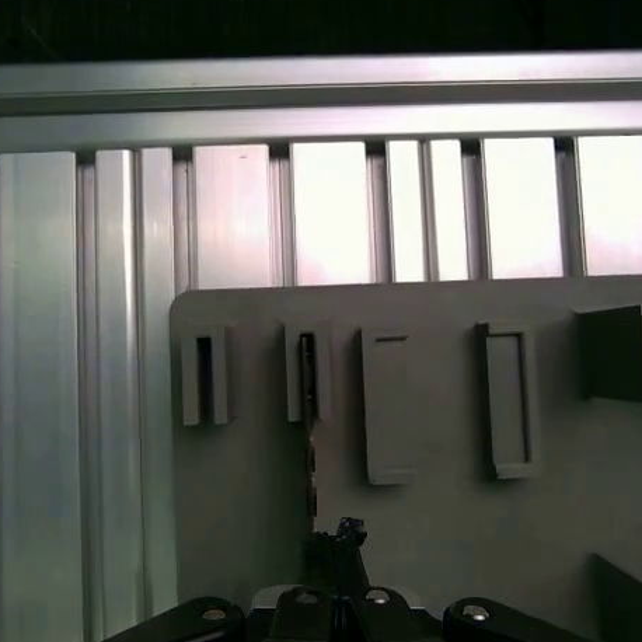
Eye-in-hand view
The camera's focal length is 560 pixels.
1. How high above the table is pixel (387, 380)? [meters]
0.015
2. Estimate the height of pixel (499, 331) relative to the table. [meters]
0.017
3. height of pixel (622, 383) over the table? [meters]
0.030
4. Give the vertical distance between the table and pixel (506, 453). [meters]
0.016
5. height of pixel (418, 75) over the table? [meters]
0.000
